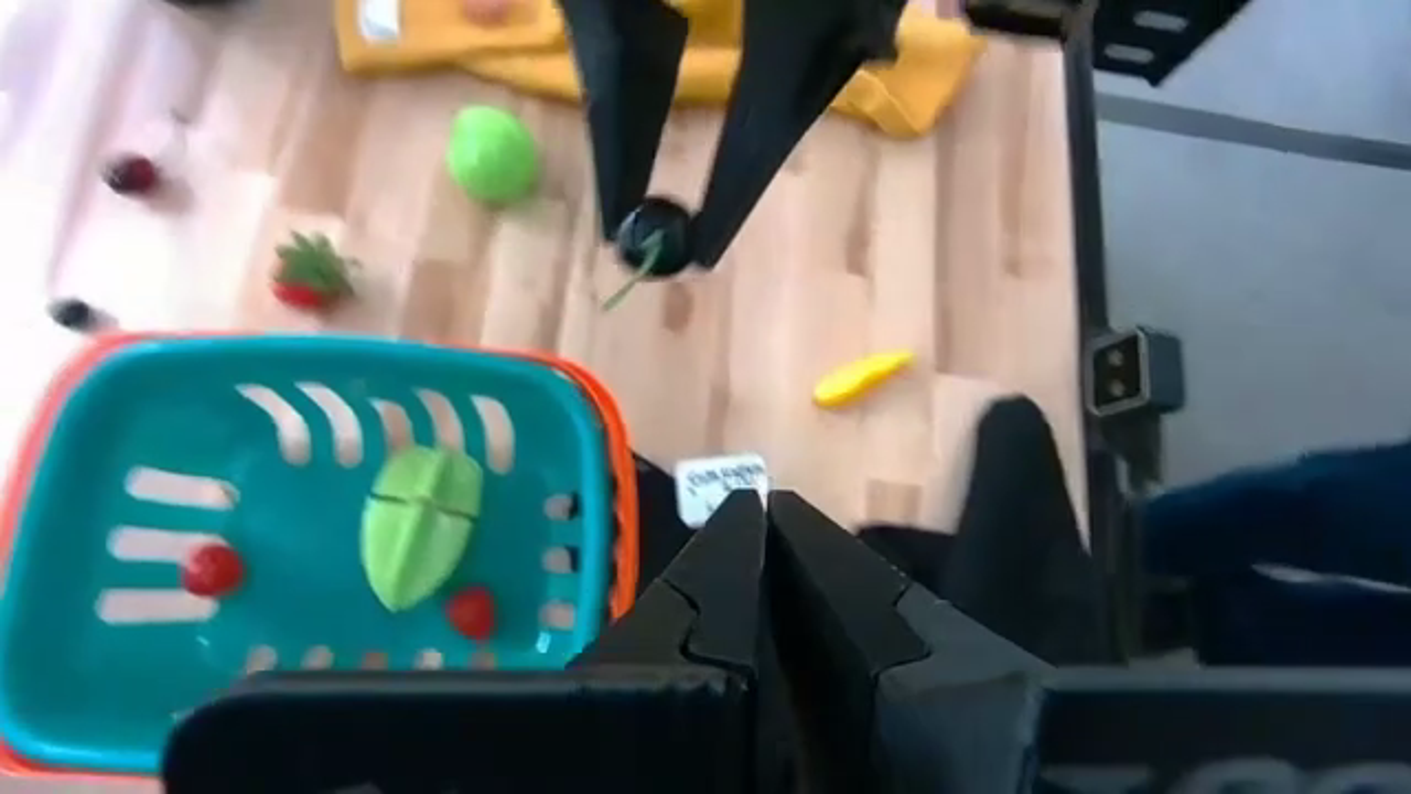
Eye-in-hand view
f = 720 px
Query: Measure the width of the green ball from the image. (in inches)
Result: About 2.0 in
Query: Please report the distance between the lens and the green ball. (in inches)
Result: About 15.4 in
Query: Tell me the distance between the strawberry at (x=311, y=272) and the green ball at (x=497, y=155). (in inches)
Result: About 4.6 in
